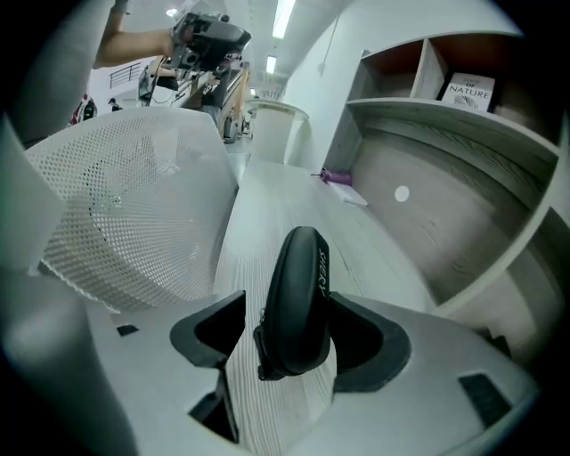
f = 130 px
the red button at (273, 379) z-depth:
no red button visible
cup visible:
N
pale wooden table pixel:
(267, 205)
